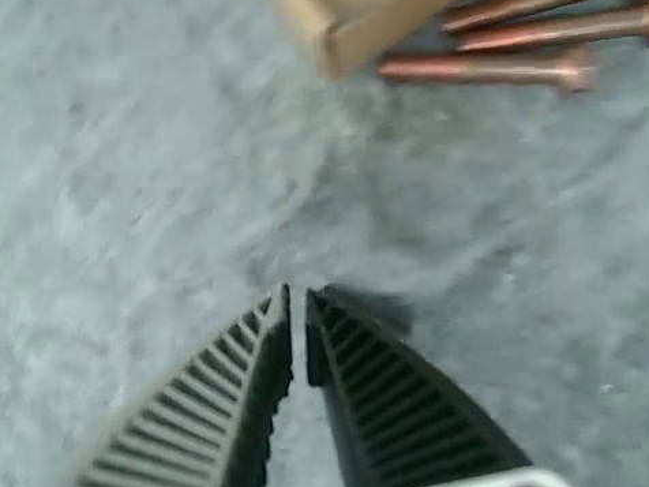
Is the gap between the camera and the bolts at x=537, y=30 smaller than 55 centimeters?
Yes
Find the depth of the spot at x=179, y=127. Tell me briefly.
Around 25 centimeters.
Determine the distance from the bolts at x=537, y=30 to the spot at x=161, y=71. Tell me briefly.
Just about 15 centimeters.
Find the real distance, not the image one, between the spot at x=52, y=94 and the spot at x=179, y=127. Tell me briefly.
~6 centimeters
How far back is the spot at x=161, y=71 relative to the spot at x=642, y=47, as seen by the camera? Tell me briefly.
Estimated 4 centimeters.
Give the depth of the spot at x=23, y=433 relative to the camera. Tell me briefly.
About 25 centimeters from the camera.
